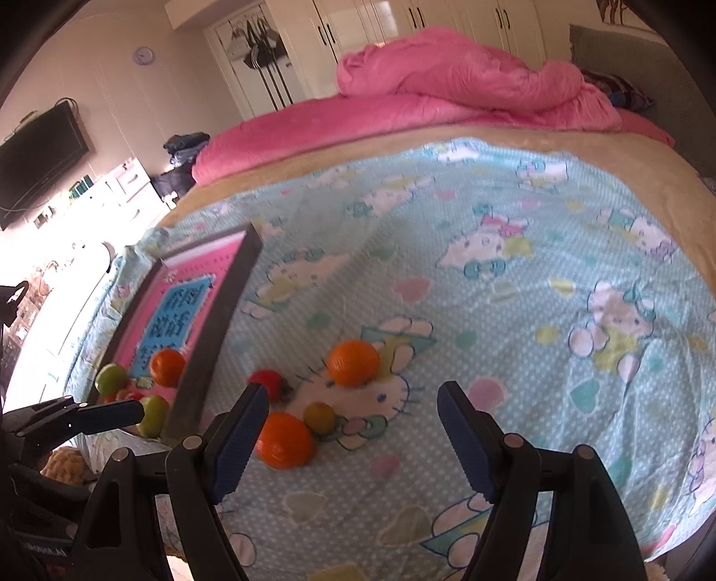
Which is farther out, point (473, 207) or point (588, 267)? point (473, 207)
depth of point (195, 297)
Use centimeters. 32.8
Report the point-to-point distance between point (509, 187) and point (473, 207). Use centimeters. 8.1
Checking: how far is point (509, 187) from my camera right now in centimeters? 30.8
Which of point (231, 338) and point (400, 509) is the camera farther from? point (231, 338)
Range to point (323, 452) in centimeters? 17.6
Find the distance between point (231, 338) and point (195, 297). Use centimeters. 11.6
